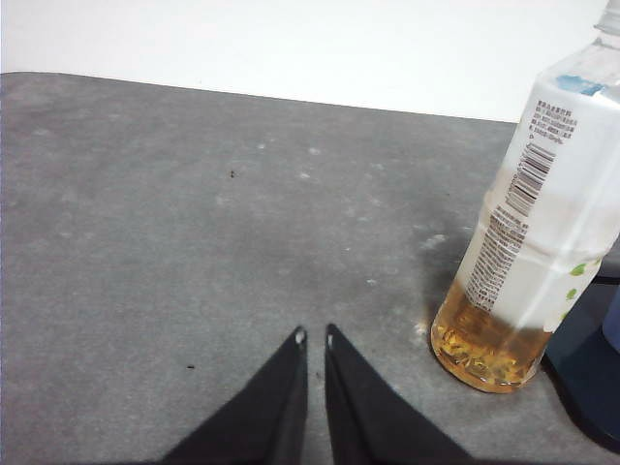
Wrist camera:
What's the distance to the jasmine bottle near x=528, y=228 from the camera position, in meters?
The camera is 0.195 m from the jasmine bottle near x=528, y=228.
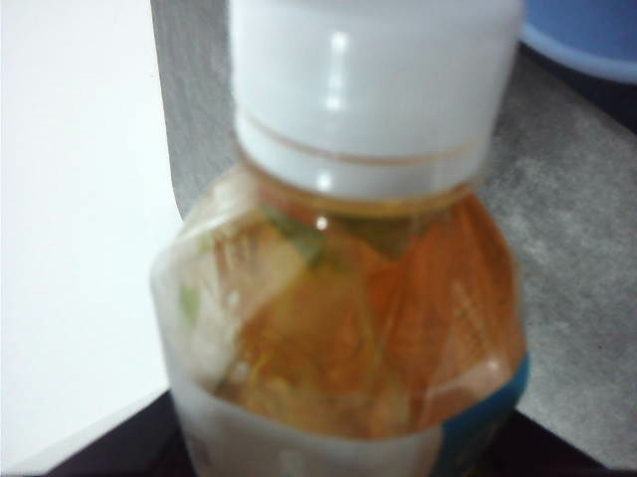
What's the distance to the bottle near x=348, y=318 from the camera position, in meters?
The camera is 0.226 m from the bottle near x=348, y=318.
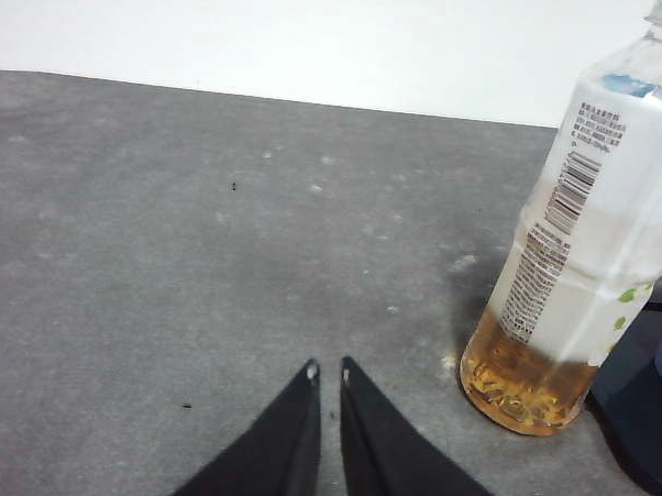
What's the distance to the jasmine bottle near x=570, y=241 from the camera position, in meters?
The camera is 0.193 m from the jasmine bottle near x=570, y=241.
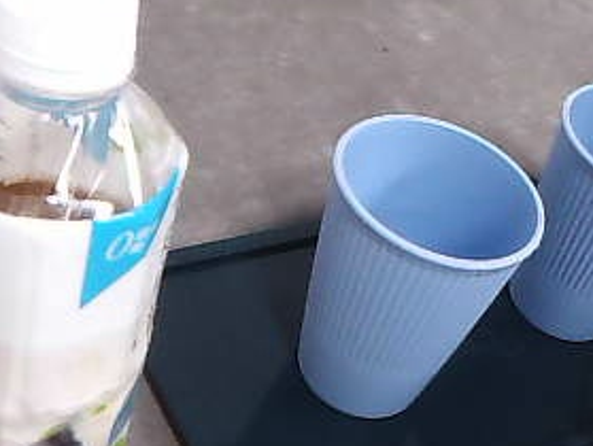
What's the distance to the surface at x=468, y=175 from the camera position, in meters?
The camera is 0.384 m from the surface at x=468, y=175.
